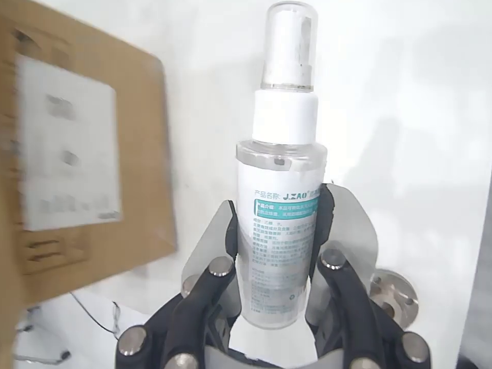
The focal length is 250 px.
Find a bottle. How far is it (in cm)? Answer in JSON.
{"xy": [281, 165], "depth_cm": 8.7}
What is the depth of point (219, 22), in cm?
24.5
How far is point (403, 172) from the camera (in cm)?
19.6
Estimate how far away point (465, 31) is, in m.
0.166
